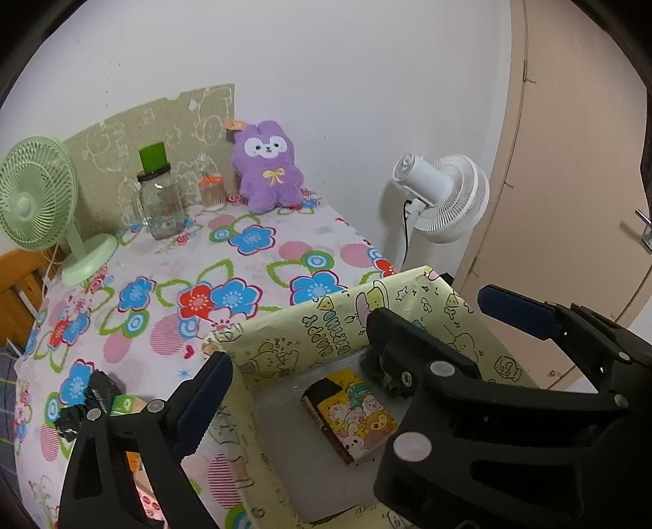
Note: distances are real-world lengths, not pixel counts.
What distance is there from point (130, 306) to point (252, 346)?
26.9 centimetres

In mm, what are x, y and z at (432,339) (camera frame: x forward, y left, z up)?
(76, -34, -18)

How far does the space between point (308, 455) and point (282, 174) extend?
474 millimetres

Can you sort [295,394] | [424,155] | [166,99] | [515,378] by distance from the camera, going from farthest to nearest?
1. [424,155]
2. [166,99]
3. [295,394]
4. [515,378]

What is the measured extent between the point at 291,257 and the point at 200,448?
0.947 feet

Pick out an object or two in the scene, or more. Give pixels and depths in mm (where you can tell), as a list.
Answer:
- small orange-capped jar (212, 193): 469 mm
- flowered tablecloth (228, 260): 369 mm
- green desk fan (36, 203)
- yellow cartoon-print box (285, 349): 186 mm
- green lid (153, 157): 323 mm
- purple plush bunny (266, 166): 451 mm

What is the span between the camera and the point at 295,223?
1.499 ft

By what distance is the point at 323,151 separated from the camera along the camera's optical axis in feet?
1.977

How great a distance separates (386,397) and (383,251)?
81.1 cm

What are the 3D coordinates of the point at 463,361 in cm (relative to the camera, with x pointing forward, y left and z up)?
(6.2, -3.9, -2.2)

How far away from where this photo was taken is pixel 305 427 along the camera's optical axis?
7.48 inches

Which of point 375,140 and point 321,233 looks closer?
point 321,233

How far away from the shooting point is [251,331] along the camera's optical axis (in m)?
0.160

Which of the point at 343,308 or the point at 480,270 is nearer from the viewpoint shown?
the point at 343,308

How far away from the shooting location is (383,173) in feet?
2.393

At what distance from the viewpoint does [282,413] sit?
197mm

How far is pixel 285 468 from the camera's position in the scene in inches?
6.39

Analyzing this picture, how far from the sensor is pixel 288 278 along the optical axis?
34.4 cm
